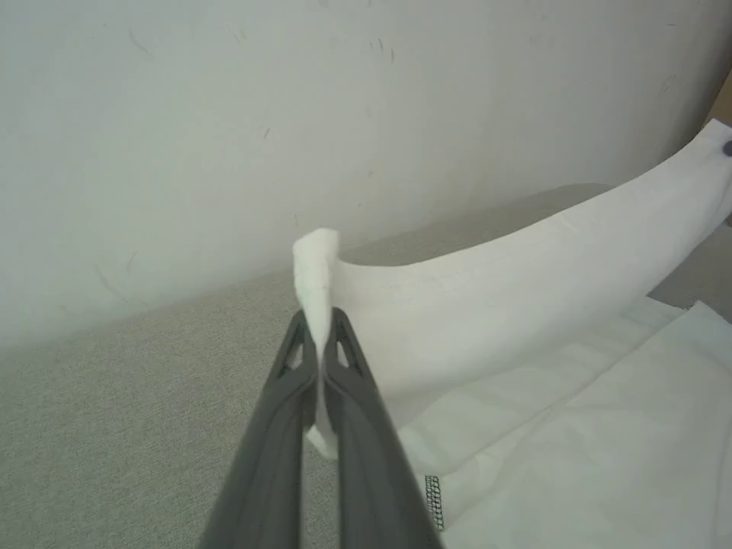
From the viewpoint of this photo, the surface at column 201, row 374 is 29.3 centimetres away.
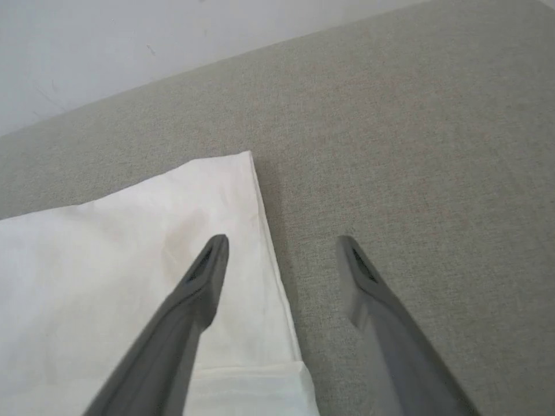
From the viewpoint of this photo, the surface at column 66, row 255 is 23.8 centimetres away.
